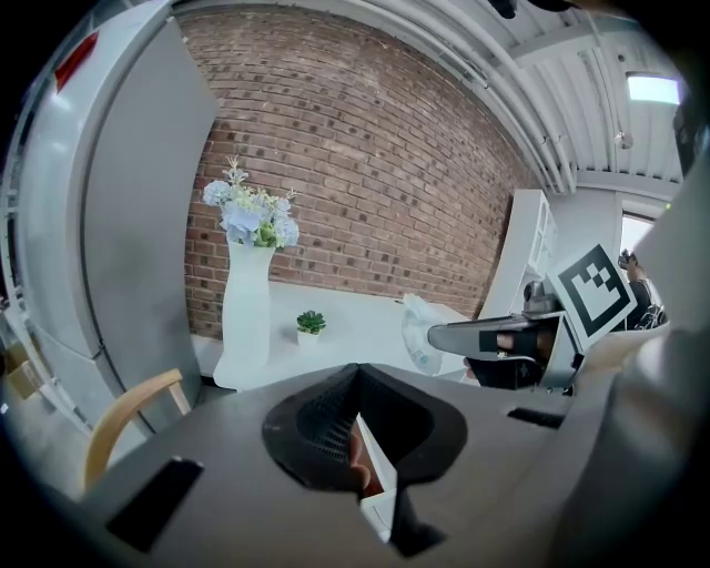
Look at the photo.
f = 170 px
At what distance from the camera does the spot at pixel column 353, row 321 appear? Roughly 24.0 inches.
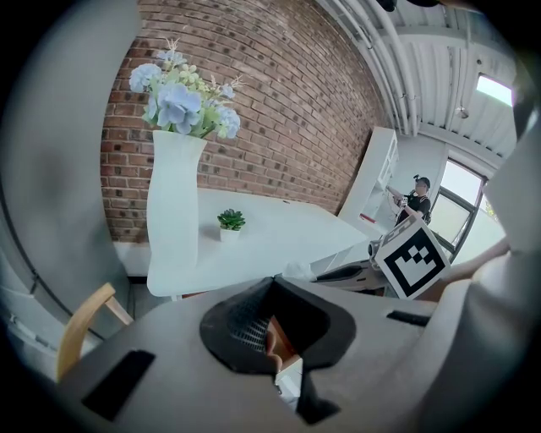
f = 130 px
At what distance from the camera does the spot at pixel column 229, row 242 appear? Roughly 13.3 inches.
